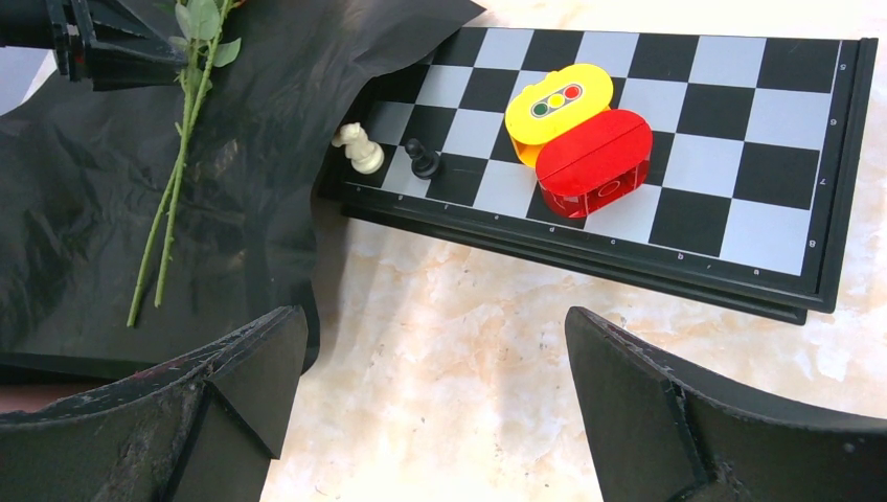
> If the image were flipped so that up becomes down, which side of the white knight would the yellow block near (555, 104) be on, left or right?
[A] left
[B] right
B
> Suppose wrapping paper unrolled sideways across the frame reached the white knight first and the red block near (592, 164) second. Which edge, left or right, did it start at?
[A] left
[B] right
A
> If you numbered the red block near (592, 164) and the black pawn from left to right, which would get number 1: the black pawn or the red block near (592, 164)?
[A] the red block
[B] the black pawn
B
